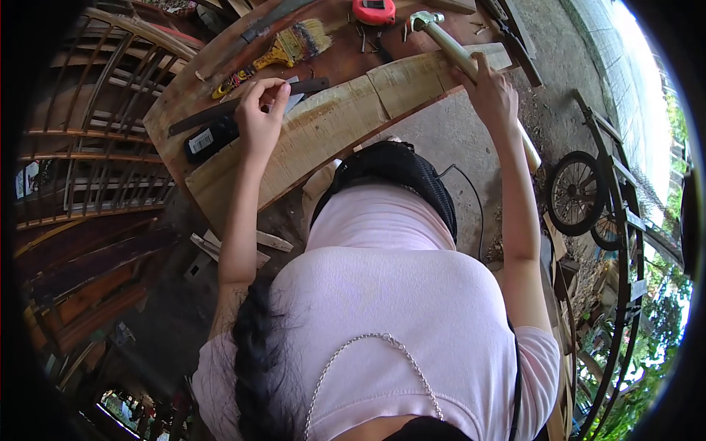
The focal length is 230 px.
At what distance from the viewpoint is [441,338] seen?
0.476 feet

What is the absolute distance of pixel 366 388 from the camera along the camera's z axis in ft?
0.406

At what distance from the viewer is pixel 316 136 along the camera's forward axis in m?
0.307

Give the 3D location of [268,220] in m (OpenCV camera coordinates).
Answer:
(-0.515, -0.021, 1.253)

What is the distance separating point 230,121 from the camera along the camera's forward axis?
283mm

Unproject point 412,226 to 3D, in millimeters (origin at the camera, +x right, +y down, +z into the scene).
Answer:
(75, 3, 299)

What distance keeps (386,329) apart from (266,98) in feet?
1.085

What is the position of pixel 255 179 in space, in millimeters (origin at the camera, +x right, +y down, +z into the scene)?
(-134, -59, 276)

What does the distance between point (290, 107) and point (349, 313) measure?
28.7 centimetres

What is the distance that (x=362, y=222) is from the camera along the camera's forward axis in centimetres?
30.7

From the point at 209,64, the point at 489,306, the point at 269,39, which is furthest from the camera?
the point at 269,39

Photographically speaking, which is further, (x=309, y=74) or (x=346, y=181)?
(x=346, y=181)

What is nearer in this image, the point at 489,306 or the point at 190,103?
the point at 489,306

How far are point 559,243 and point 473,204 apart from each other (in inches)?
42.18

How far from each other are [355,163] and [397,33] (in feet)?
0.789

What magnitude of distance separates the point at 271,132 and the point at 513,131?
0.326 meters

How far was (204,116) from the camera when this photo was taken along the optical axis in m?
0.282

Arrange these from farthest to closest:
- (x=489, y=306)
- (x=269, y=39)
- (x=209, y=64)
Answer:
(x=269, y=39) > (x=209, y=64) > (x=489, y=306)

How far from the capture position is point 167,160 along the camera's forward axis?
11.79 inches

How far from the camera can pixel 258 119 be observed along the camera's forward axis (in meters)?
0.241

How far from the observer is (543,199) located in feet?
4.369

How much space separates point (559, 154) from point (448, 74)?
1.761 metres
